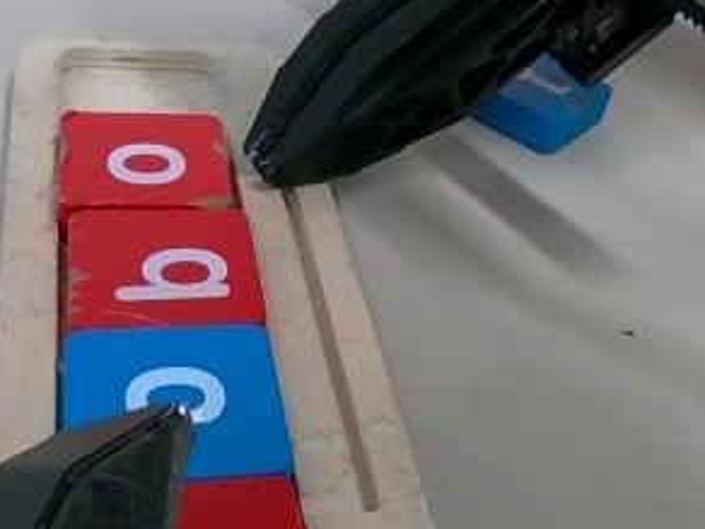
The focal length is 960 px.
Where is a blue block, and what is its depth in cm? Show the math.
Location: (216, 370)
Edges: (63, 402), (281, 402)
Size in the image = 281 − 63 = 218 px
Physical size ≈ 3.1 cm
Distance = focal length × physical size / size in the image = 960 × 3.1 / 218 = 13.7 cm
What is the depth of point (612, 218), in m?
0.215
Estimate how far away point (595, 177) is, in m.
0.226
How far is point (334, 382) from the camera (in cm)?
16.2
